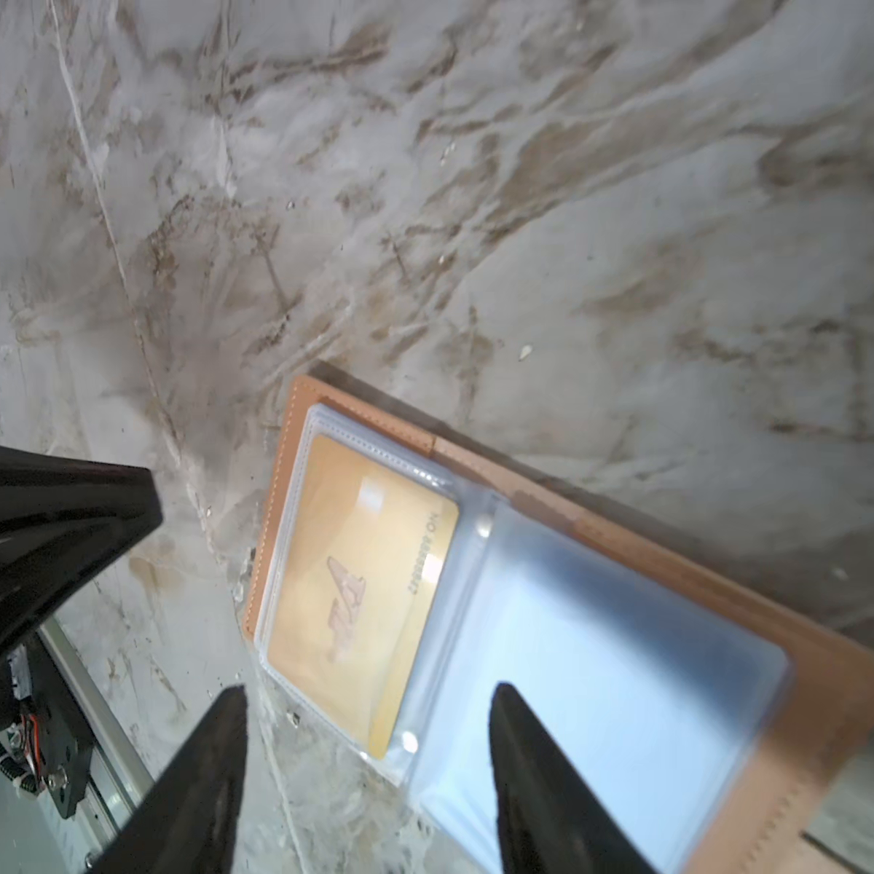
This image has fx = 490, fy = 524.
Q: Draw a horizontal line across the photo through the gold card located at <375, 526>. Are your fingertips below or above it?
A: below
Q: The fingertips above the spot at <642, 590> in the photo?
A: no
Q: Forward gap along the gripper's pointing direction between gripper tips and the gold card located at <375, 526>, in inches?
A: around 2.7 inches
